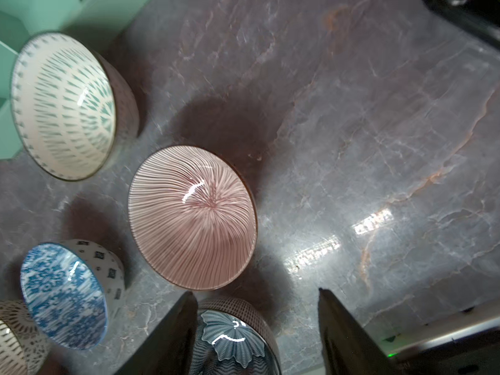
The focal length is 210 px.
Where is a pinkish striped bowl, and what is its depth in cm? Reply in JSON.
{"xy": [192, 211], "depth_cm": 21.7}
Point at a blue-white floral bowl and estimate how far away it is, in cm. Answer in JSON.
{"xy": [71, 272], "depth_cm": 26.9}
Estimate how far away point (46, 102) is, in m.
0.209
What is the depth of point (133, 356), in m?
0.062
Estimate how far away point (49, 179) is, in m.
0.280
